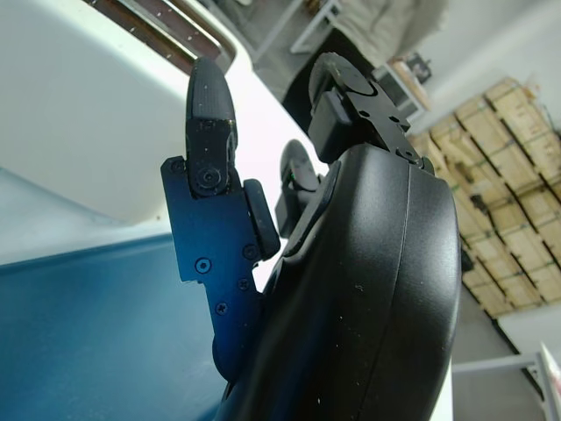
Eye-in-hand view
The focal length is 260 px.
Measured in 3D, the distance from point (493, 191) to point (557, 157) is 0.512 metres.
Measured in 3D, the distance from point (261, 239) to point (19, 32) is 0.161 metres.
Measured in 3D, the distance from point (133, 52) to point (39, 302) is 0.174 metres.
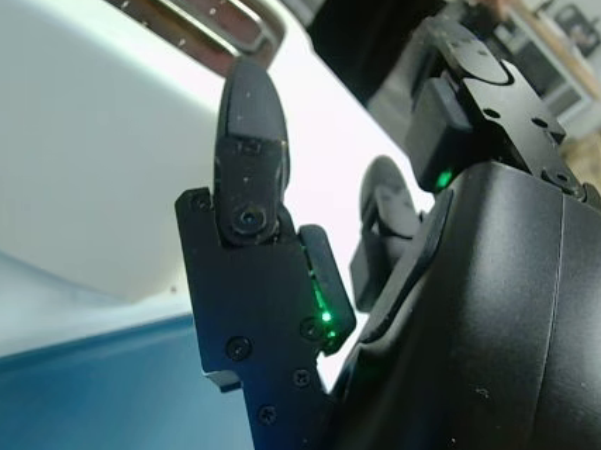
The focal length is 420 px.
Measured in 3D, the distance from point (127, 49) to point (28, 96) is 0.045 metres.
Measured in 3D, the distance from point (147, 350) to point (549, 400) is 0.235 metres.
Measured in 3D, the distance from point (6, 58) to point (151, 41) is 0.049 metres.
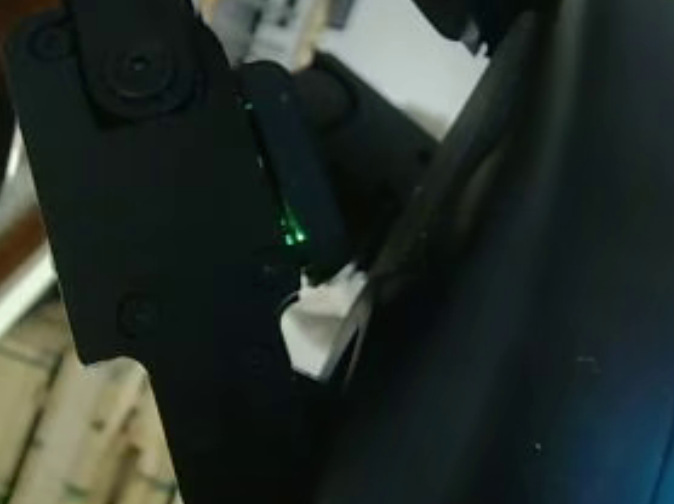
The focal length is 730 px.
Measured in 3D, the distance from point (280, 381) to point (287, 279) is 0.010 metres.
Measured in 3D, the distance from point (575, 197) to point (129, 289) is 0.043 metres.
Measured in 3D, the distance from point (500, 488) to point (117, 192) is 0.045 metres.
